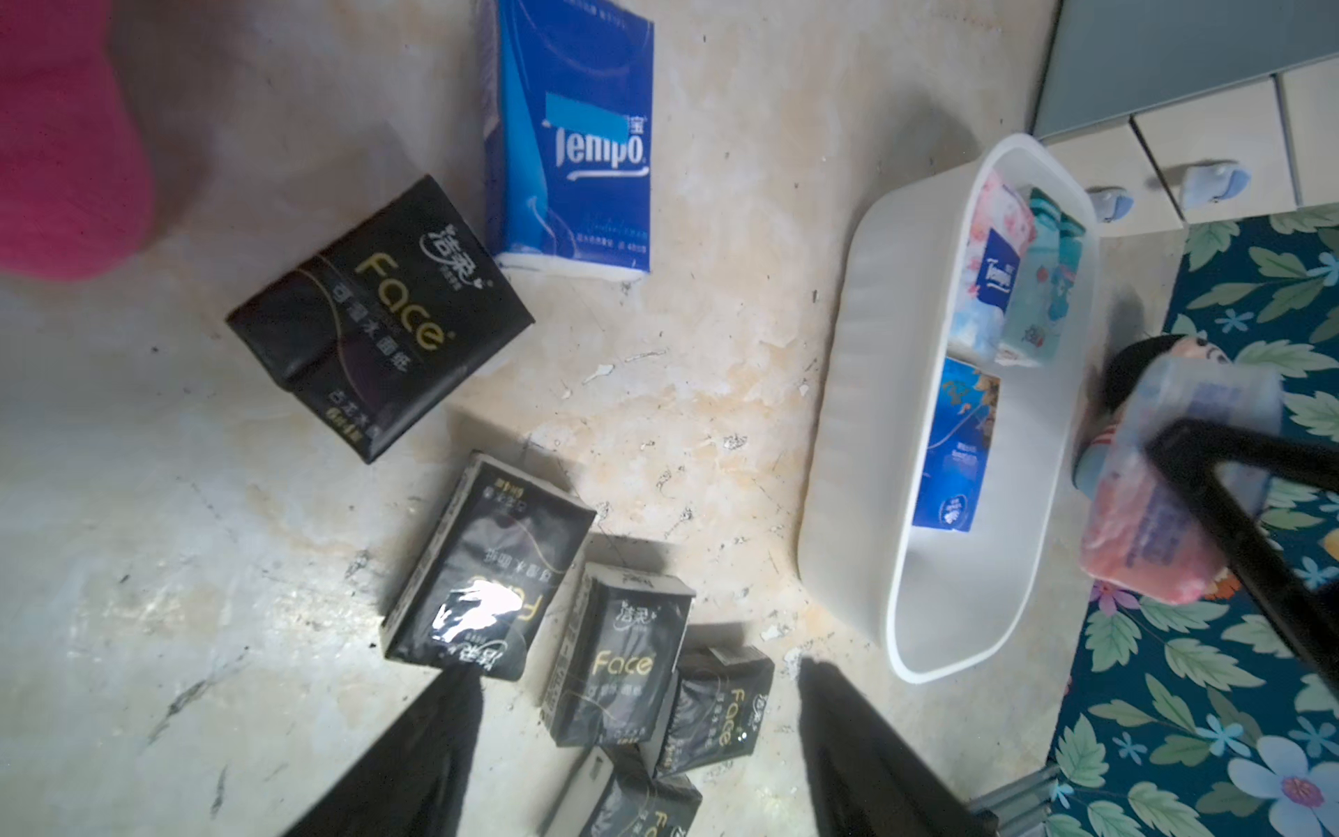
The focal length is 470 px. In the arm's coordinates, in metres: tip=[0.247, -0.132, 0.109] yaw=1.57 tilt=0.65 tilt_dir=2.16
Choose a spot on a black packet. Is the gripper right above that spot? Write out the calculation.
Black packet: at (379, 323)
Where the gripper would land: (532, 558)
Offset right in the image ≈ -0.040 m
Offset up in the image ≈ 0.070 m
Image right, in the arm's axes = (cos(yaw), sin(yaw)) = (cos(1.57), sin(1.57)) = (0.001, 1.000)
Image up, in the arm's axes = (-sin(yaw), cos(yaw)) = (-1.000, 0.001)
Move = offset right * image right + offset up * image up = -0.040 * (0.001, 1.000) + 0.070 * (-1.000, 0.001) = (-0.070, -0.040) m
Target = tip + move = (0.247, -0.132) + (-0.070, -0.040) = (0.177, -0.172) m
Length of the move = sqrt((-0.070)^2 + (-0.040)^2) = 0.081 m
Lined up (within 0.02 m)? 0.081 >= 0.02, so no
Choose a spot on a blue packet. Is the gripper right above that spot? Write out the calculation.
Blue packet: at (969, 390)
Where the gripper would land: (532, 558)
Offset right in the image ≈ 0.199 m
Offset up in the image ≈ 0.046 m
Image right, in the arm's axes = (cos(yaw), sin(yaw)) = (cos(1.57), sin(1.57)) = (0.001, 1.000)
Image up, in the arm's axes = (-sin(yaw), cos(yaw)) = (-1.000, 0.001)
Move = offset right * image right + offset up * image up = 0.199 * (0.001, 1.000) + 0.046 * (-1.000, 0.001) = (-0.046, 0.199) m
Target = tip + move = (0.247, -0.132) + (-0.046, 0.199) = (0.201, 0.067) m
Length of the move = sqrt((-0.046)^2 + 0.199^2) = 0.204 m
Lined up (within 0.02 m)? 0.204 >= 0.02, so no
